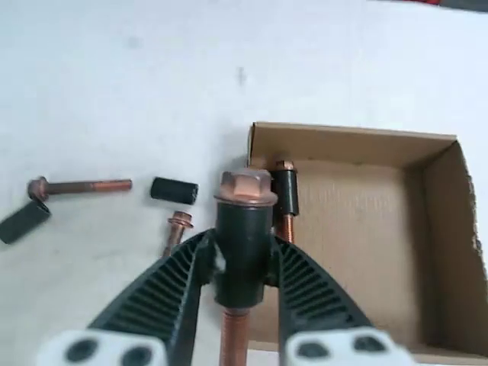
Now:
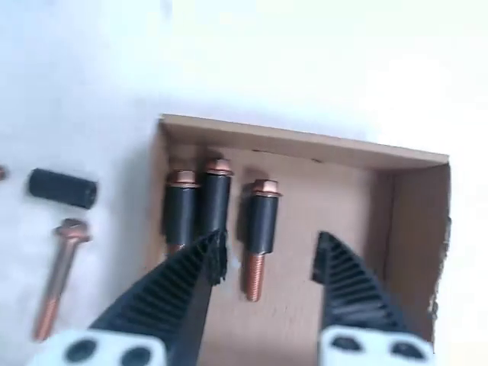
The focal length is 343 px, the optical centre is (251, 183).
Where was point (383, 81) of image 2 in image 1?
[395, 110]
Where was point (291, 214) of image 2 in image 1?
[345, 203]
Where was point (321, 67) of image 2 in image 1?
[350, 104]
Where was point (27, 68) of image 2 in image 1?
[152, 115]
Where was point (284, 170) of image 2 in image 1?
[335, 171]
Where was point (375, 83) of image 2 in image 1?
[390, 112]
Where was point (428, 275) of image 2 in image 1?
[463, 222]
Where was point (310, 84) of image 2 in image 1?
[344, 115]
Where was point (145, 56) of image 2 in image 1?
[230, 104]
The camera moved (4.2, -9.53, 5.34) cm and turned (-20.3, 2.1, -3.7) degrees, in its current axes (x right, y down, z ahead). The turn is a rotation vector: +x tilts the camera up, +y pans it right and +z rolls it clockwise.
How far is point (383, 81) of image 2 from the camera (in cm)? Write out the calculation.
In image 1: (395, 110)
Lens distortion: small
With the camera's turn undone = (395, 110) rotated by (20.3, -2.1, 3.7) degrees = (410, -20)
Disparity in y = -20 − 81 = -101 px
Pixels from centre = -20 − 183 = -203 px
Depth = (focal length × move down − pixels from centre × move ahead) ÷ disparity = (343 × (-9.53) − (-203) × 5.34) ÷ (-101) = (-3268.79 − (-1084.02)) ÷ (-101) = -2184.77 ÷ (-101) = 21.6 cm
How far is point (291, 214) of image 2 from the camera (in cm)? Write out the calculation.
In image 1: (345, 203)
Lens distortion: small
With the camera's turn undone = (345, 203) rotated by (20.3, -2.1, 3.7) degrees = (338, 85)
Disparity in y = 85 − 214 = -129 px
Pixels from centre = 85 − 183 = -98 px
Depth = (focal length × move down − pixels from centre × move ahead) ÷ disparity = (343 × (-9.53) − (-98) × 5.34) ÷ (-129) = (-3268.79 − (-523.32)) ÷ (-129) = -2745.47 ÷ (-129) = 21.3 cm
